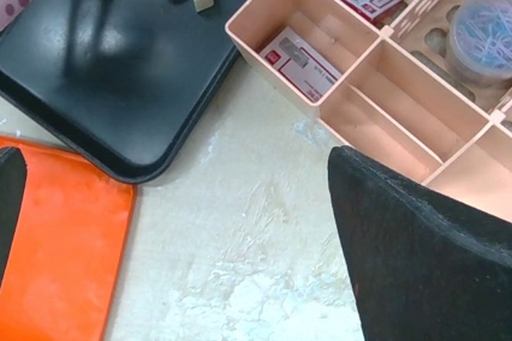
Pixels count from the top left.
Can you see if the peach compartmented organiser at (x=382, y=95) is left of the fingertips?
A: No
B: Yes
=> A
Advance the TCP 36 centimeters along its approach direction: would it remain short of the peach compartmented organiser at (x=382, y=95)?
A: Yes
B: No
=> B
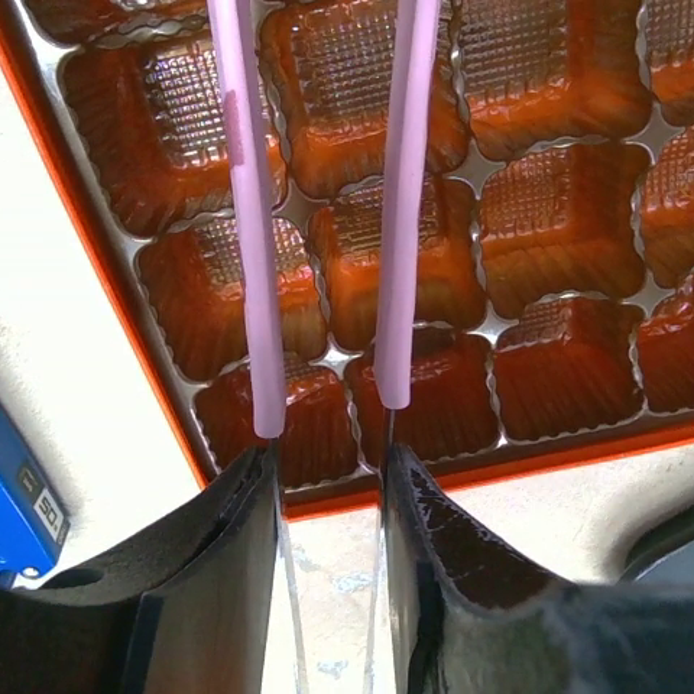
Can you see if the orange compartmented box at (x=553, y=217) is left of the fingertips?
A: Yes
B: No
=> B
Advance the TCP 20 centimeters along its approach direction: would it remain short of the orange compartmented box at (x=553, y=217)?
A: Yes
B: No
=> B
